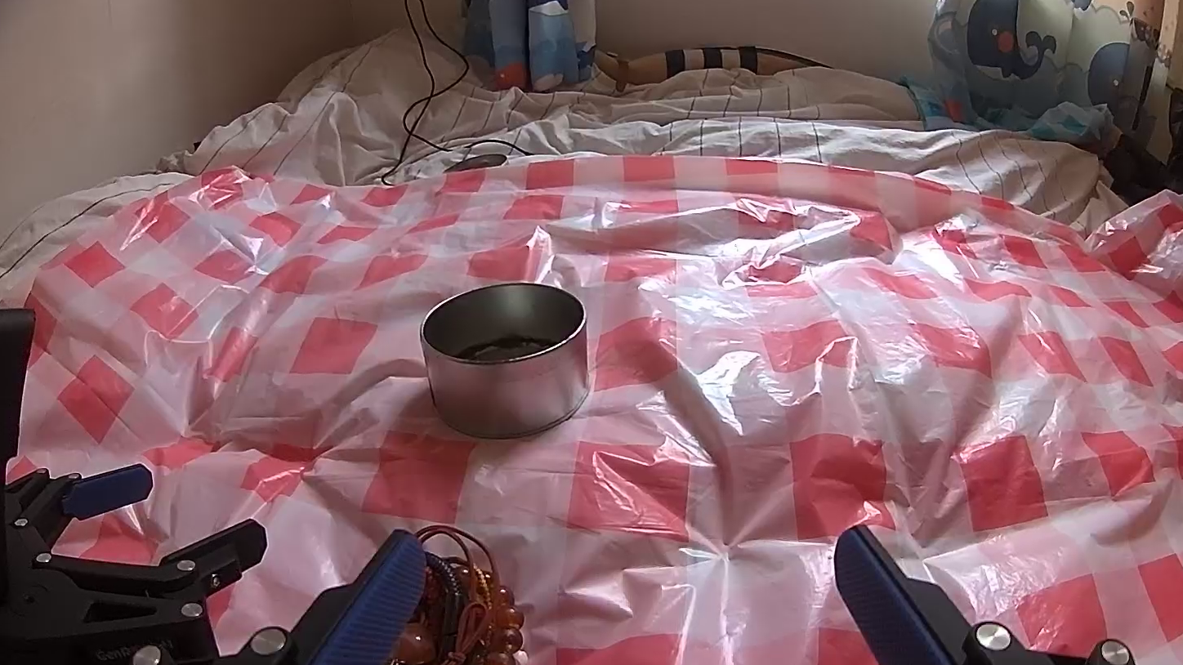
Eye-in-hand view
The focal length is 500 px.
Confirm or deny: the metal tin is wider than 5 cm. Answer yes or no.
Yes
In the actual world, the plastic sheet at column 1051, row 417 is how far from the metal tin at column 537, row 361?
32.7 cm
